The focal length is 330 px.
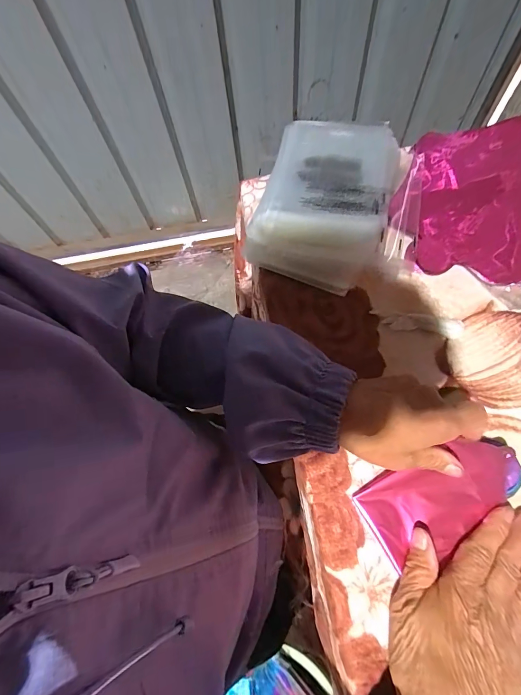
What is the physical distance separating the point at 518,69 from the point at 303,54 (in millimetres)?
735

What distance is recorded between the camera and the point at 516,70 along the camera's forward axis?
3.647 ft

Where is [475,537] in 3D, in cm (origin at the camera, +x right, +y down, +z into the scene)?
(17.2, 15.2, 26.1)

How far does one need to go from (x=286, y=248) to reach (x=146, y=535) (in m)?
0.31

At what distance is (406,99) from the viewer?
1.27 metres

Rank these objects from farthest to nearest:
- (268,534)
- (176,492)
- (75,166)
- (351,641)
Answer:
(75,166) > (268,534) > (351,641) > (176,492)

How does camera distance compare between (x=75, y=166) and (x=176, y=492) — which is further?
(x=75, y=166)

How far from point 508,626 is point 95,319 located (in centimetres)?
36.3

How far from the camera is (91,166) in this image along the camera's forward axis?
1.06 m

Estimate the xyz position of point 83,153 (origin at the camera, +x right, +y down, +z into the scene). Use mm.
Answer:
(-551, -602, 1011)

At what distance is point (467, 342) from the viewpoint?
34.3cm

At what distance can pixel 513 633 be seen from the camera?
0.23 metres

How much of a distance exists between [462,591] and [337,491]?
4.21 inches

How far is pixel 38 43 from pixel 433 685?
1186mm

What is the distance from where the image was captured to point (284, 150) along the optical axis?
17.20 inches

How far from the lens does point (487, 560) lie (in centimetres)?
25.0

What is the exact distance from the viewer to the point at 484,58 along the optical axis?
1.15 meters

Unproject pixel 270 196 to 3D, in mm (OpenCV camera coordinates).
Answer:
(12, -184, 397)

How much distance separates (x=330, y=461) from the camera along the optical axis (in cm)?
30.4

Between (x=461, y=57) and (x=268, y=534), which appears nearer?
(x=268, y=534)

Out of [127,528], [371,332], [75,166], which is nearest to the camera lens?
[127,528]

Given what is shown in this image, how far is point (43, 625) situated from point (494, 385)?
0.38 m

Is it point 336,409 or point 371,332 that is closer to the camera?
point 336,409
